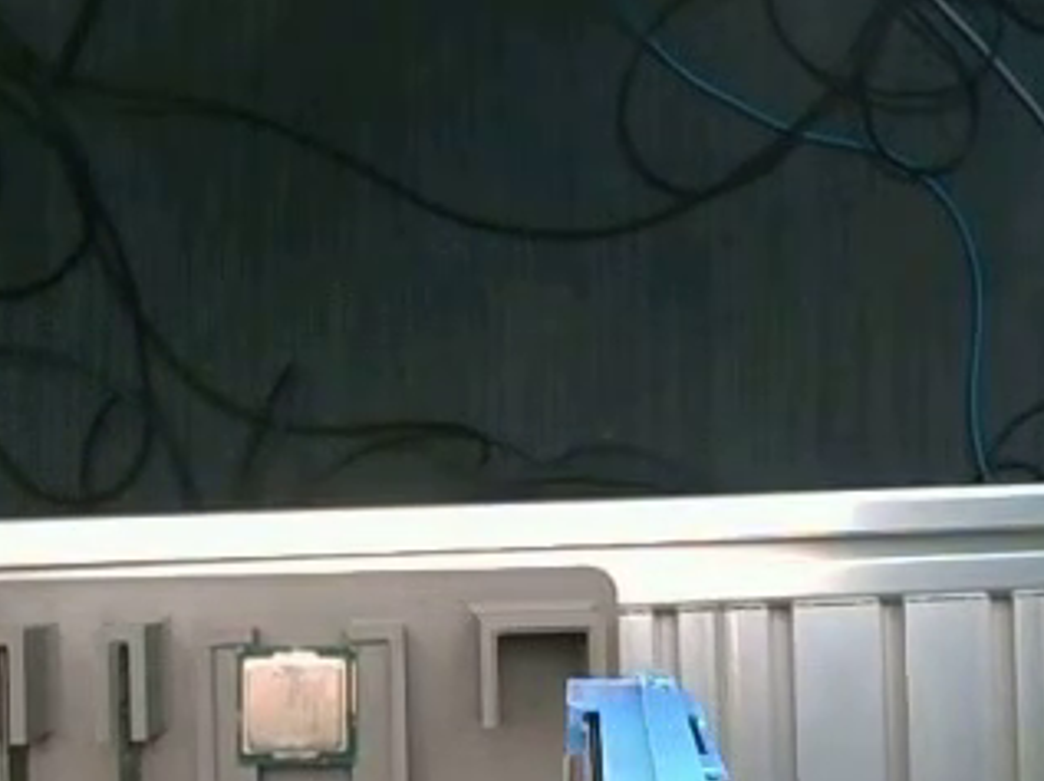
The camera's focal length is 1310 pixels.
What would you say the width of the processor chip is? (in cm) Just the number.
3.4
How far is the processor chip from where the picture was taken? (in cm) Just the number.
41.4
